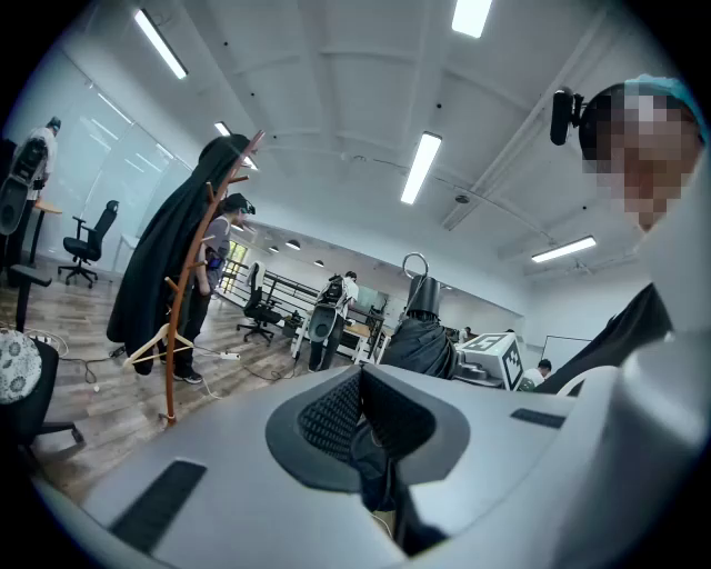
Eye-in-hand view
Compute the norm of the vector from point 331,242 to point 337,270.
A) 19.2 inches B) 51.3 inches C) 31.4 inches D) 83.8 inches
B) 51.3 inches
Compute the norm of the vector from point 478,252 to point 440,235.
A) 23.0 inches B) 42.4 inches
B) 42.4 inches
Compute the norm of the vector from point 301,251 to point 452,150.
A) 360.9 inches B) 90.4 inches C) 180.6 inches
C) 180.6 inches
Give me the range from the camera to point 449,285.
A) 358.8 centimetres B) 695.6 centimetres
A) 358.8 centimetres
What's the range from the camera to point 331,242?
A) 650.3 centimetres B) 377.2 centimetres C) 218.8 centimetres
B) 377.2 centimetres
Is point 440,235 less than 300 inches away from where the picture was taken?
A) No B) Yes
B) Yes
